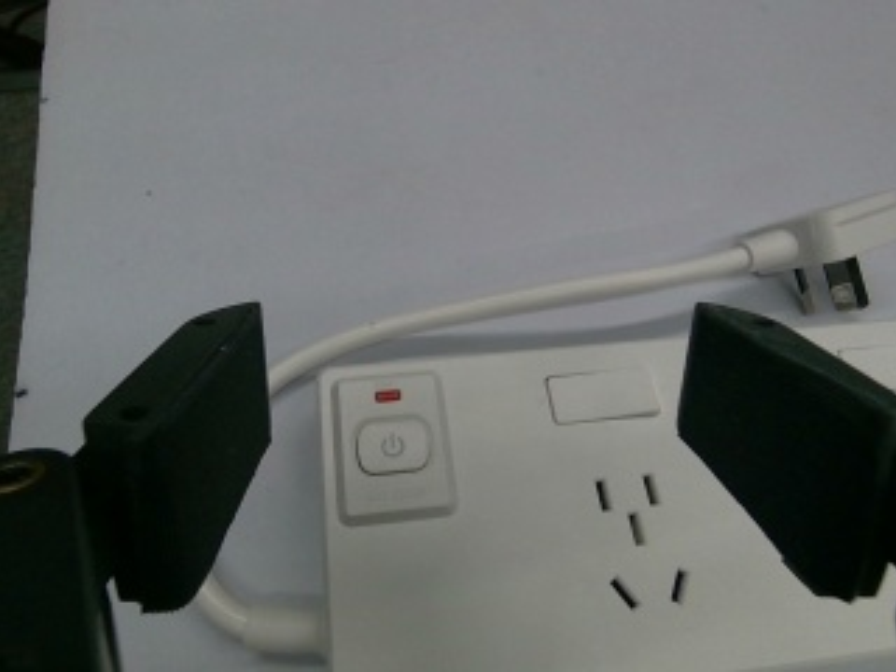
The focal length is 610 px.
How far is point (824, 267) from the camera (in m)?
0.194
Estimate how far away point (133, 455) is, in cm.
6.7
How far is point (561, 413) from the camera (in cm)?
16.4
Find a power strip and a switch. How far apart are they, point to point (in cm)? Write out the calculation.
Power strip: at (684, 533), depth ≈ 15.1 cm
Switch: at (396, 449), depth ≈ 15.5 cm
Difference in the image plane ≈ 7.5 cm
Depth difference = 15.5 - 15.1 = 0.4 cm
Distance = √(difference in the image plane² + depth difference²) = √(7.5² + 0.4²) = 7.5 cm
